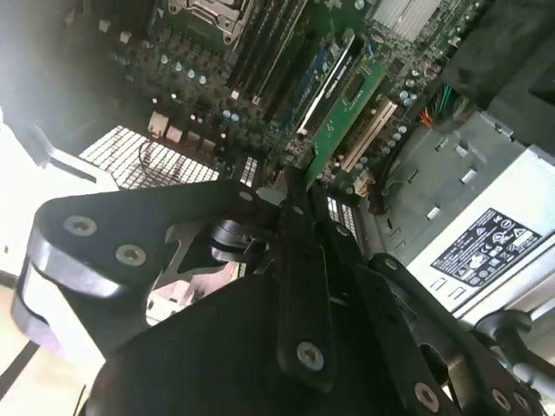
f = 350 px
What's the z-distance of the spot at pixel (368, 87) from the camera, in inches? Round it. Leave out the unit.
6

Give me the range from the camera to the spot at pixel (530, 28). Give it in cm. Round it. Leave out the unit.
22

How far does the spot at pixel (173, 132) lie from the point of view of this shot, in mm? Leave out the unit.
355

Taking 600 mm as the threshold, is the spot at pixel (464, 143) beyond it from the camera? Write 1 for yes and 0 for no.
0

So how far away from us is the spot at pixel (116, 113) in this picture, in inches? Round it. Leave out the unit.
14

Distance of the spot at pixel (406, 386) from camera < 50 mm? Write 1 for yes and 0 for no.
0

